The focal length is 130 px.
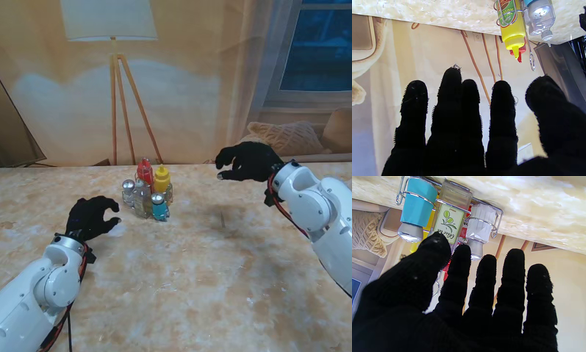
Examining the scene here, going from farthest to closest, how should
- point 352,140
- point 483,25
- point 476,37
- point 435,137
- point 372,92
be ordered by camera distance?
point 476,37
point 483,25
point 372,92
point 352,140
point 435,137

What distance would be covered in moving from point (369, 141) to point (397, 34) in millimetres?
233

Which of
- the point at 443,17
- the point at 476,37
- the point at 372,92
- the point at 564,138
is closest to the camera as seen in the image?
the point at 564,138

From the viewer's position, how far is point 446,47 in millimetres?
399

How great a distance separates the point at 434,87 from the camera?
337 mm

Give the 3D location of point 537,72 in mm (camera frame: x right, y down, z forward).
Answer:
(321, -71, 615)

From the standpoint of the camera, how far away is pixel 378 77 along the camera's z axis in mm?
258

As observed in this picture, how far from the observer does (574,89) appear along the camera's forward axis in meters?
0.779

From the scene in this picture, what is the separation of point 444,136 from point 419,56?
30.1 centimetres

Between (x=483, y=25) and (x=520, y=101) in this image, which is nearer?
(x=483, y=25)

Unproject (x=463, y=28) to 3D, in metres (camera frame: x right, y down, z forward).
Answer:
(-0.017, -0.196, 0.438)

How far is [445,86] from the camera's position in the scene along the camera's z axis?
87 millimetres

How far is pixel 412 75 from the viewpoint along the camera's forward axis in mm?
300

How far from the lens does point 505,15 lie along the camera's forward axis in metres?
0.266

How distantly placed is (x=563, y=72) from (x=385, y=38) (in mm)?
885

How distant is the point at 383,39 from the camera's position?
0.287m

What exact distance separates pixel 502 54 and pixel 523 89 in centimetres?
16.7

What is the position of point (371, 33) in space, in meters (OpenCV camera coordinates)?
(-0.199, -0.110, 0.275)

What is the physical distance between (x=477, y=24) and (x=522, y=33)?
0.212 m

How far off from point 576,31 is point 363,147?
36.32 inches

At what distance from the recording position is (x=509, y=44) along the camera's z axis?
0.274 meters

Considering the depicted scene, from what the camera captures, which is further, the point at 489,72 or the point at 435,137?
the point at 489,72

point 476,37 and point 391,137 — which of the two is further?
point 476,37
